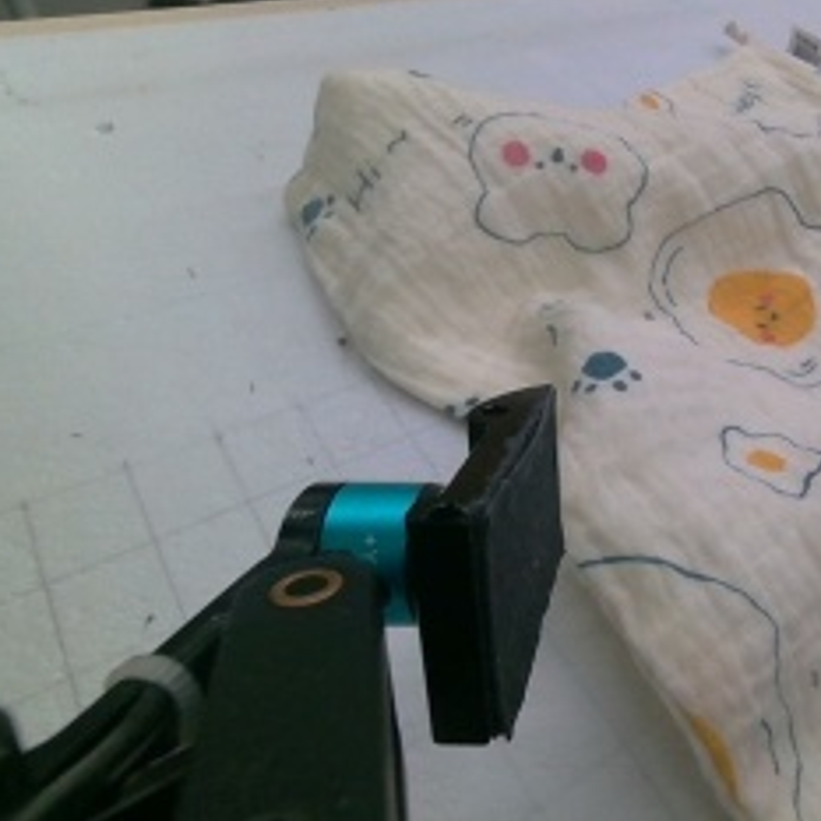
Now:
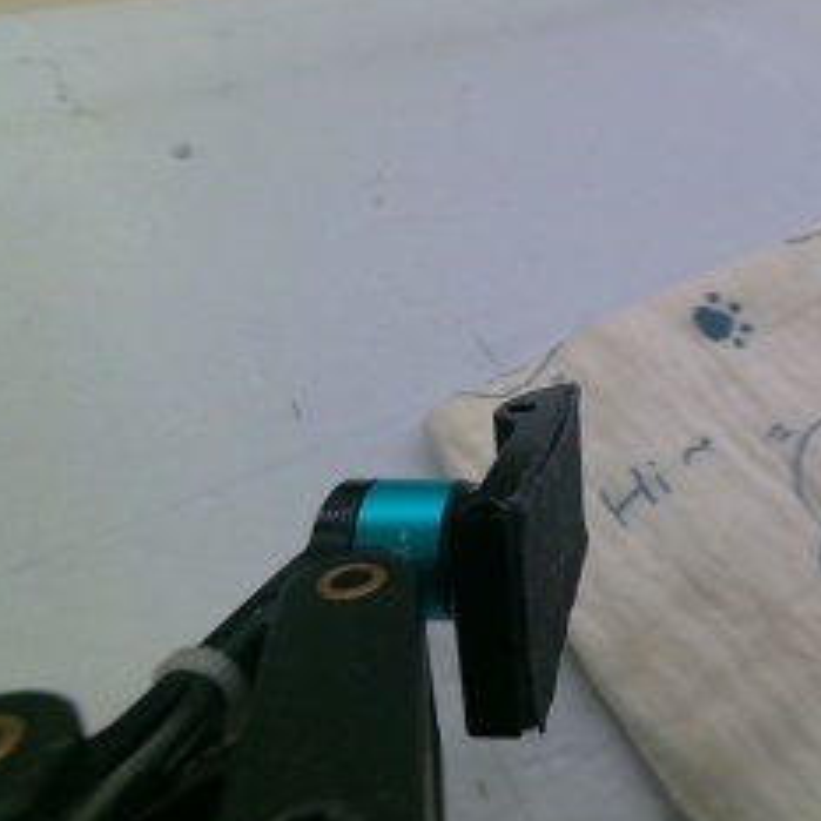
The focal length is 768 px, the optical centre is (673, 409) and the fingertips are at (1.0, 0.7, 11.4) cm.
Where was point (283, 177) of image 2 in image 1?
[187, 144]
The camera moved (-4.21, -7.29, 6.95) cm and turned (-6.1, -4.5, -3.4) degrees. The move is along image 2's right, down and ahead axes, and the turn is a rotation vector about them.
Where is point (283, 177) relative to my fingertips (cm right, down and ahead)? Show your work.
Match in image 1: (187, 144)
Lens distortion: small
Without the rotation = (187, 144) rotated by (6.1, 4.5, 3.4) degrees = (267, 36)
Shift in y = 36 - 177 = -141 px
Pixels from centre = 36 - 409 = -373 px
Depth = (focal length * move down - pixels from centre * move ahead) / shift = (768 * (-7.29) - (-373) * 6.95) / (-141) = (-5598.72 - (-2592.35)) / (-141) = -3006.37 / (-141) = 21.3 cm
Right of the camera = (x - centre x) * depth / focal length = (283 - 673) * 21.3 / 768 = -10.8 cm
Down from the camera = (y - centre y) * depth / focal length = (177 - 409) * 21.3 / 768 = -6.4 cm
Offset = (right, down, depth) - fingertips = (-10.8, -6.4, 21.3) - (1.0, 0.7, 11.4) = (-11.8, -7.1, 9.9) cm
Would closing now pinch that exact spot? no
